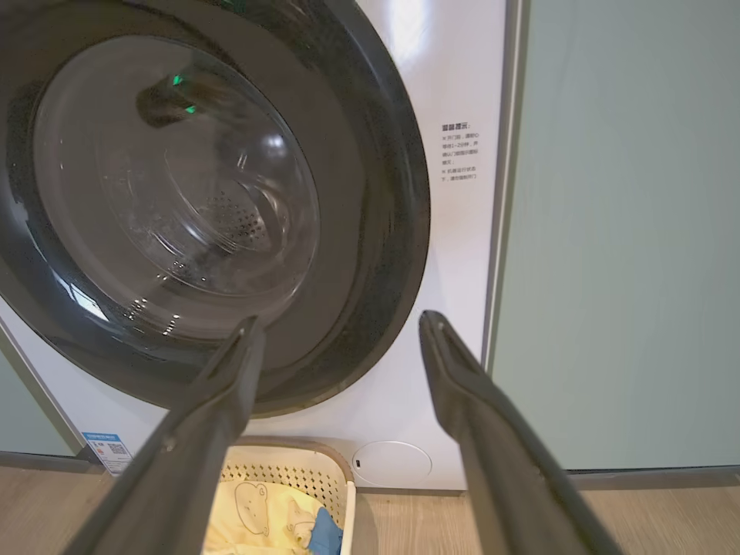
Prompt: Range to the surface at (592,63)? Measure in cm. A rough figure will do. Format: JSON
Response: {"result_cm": 27}

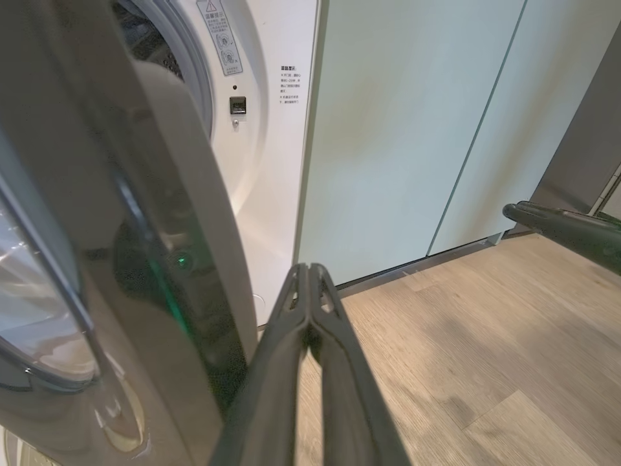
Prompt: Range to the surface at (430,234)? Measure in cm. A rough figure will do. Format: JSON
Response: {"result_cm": 78}

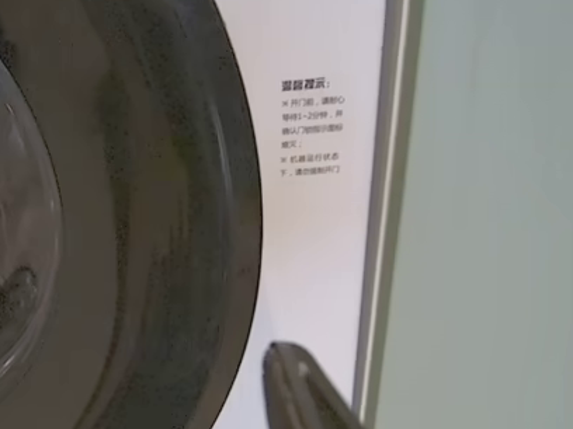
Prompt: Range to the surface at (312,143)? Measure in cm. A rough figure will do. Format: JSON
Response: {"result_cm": 33}

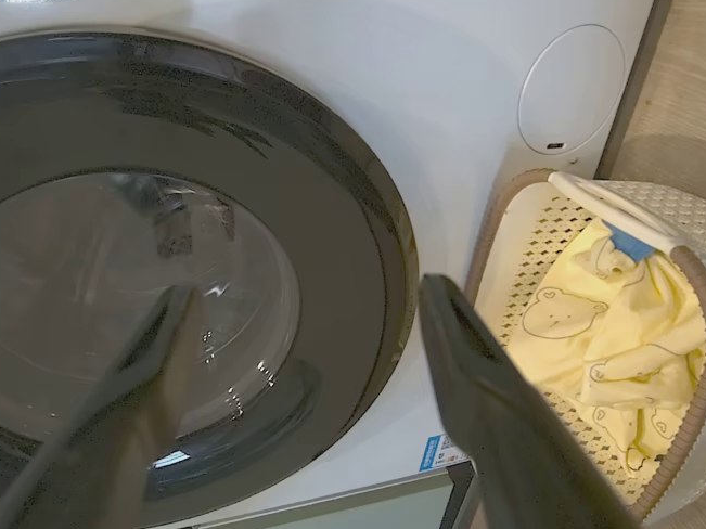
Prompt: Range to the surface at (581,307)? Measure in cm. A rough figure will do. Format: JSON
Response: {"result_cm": 47}

